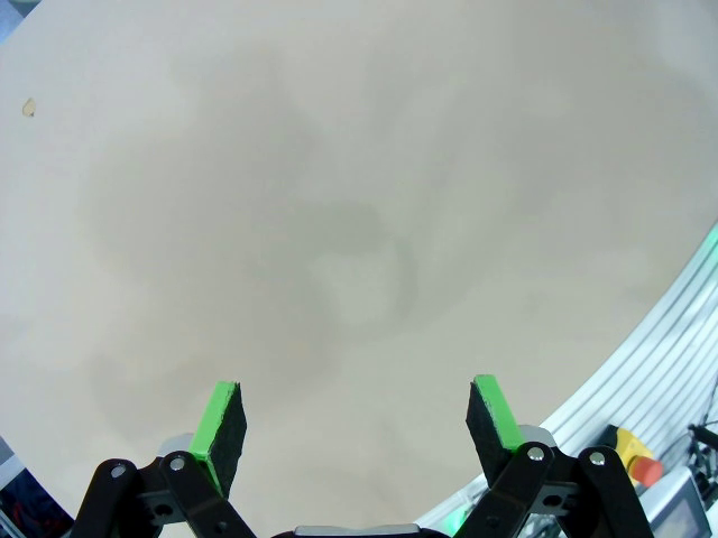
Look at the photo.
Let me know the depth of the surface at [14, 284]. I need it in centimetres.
It's 26.0 centimetres away.
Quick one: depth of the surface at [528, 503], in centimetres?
It's 7.5 centimetres away.
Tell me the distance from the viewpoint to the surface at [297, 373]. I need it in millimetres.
About 289 millimetres.
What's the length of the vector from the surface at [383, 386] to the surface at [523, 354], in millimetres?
Best guess: 115 millimetres.
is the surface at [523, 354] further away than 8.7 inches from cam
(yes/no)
Yes.
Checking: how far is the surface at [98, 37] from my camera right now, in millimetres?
Approximately 245 millimetres.
